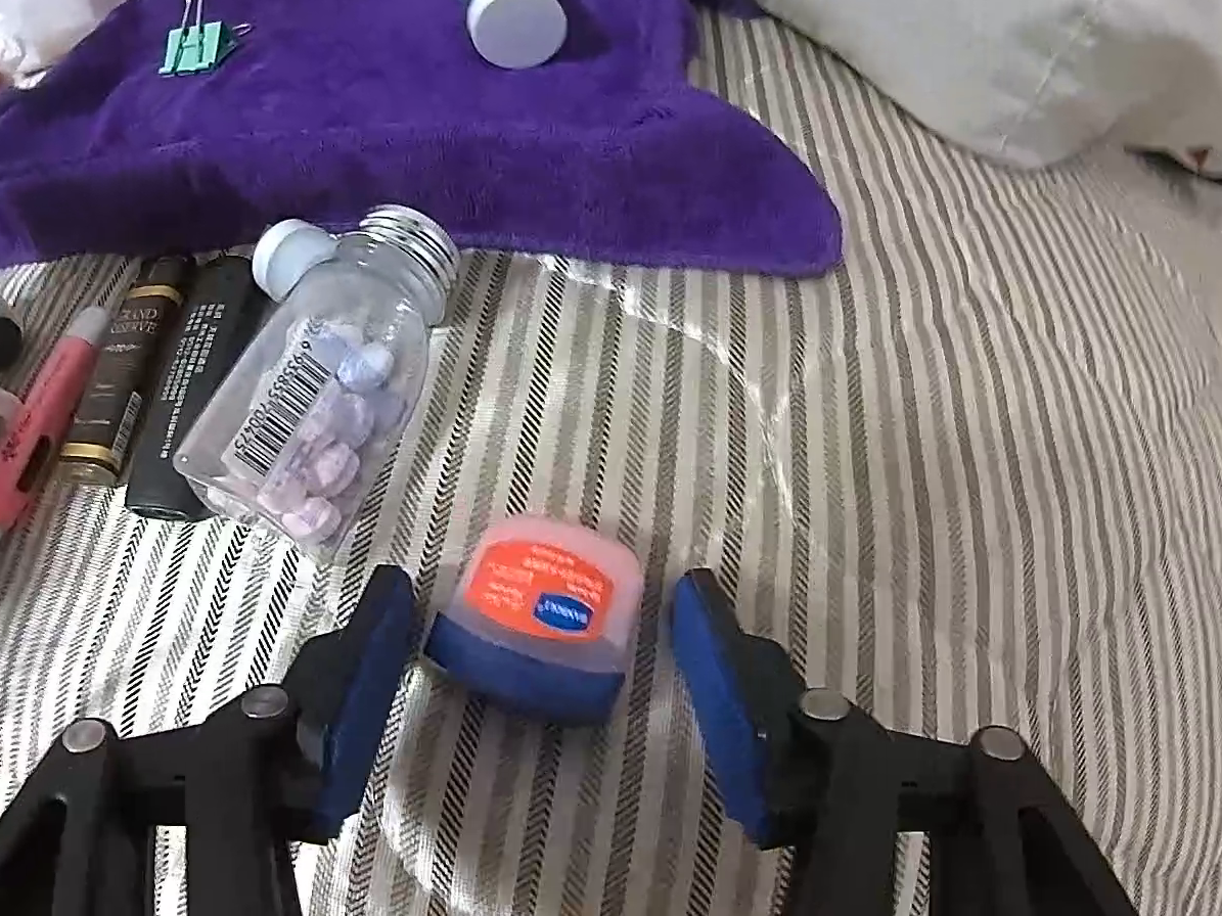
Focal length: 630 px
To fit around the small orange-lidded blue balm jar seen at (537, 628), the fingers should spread 3.3 centimeters.
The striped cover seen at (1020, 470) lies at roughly 12.9 centimeters from the camera.
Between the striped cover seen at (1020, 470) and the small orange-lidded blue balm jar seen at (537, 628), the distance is 12.9 centimeters.
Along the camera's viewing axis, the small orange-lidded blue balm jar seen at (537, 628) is 10.2 centimeters out.
